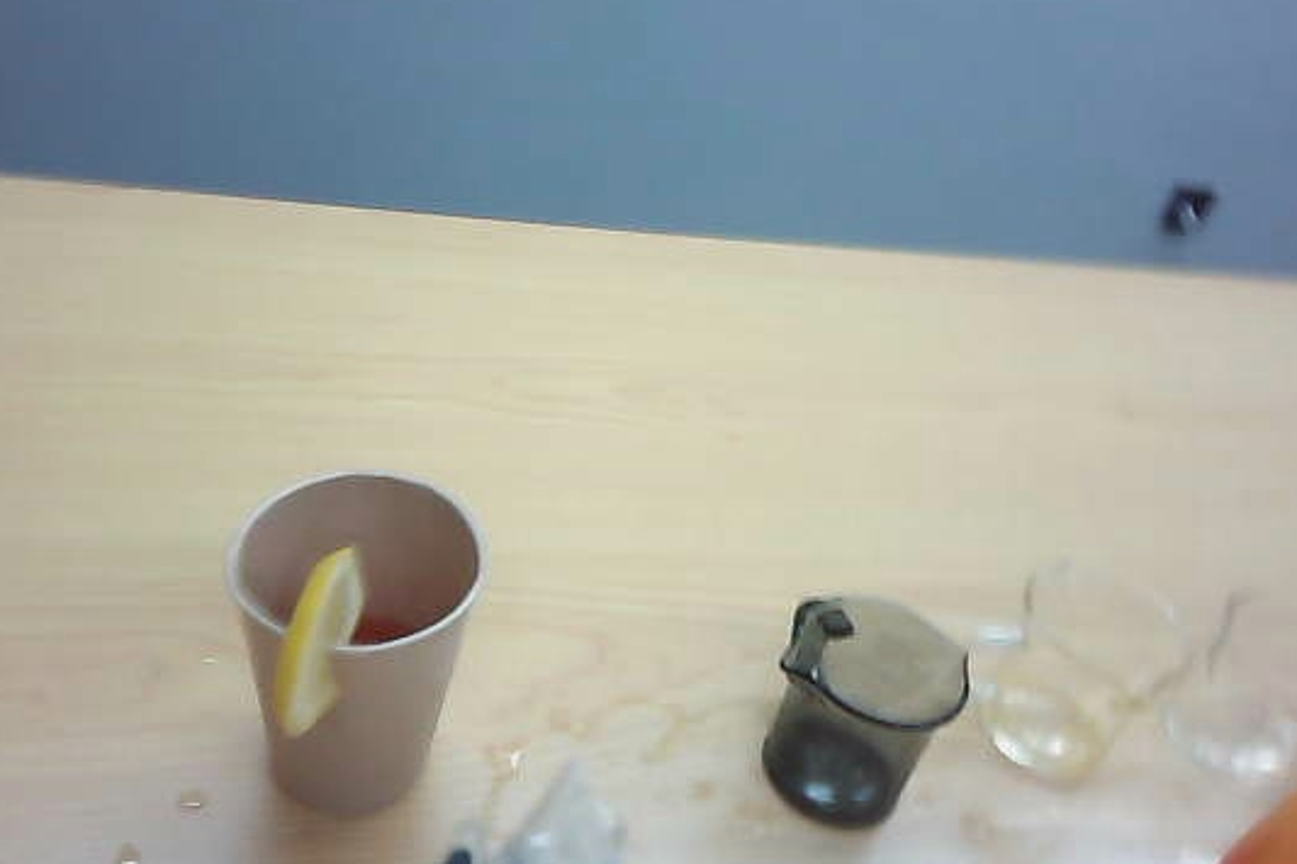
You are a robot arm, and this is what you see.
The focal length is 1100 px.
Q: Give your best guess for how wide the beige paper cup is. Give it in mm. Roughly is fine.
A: 65
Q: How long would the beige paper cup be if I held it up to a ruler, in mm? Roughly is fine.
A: 109
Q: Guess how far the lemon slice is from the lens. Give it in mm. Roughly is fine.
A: 278
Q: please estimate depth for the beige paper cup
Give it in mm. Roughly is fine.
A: 306
